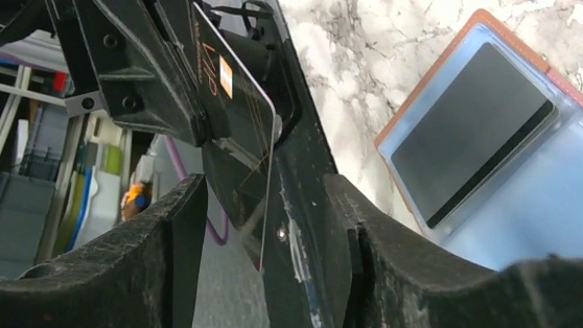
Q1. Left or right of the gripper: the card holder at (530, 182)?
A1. right

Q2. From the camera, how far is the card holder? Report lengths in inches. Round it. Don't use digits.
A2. eight inches

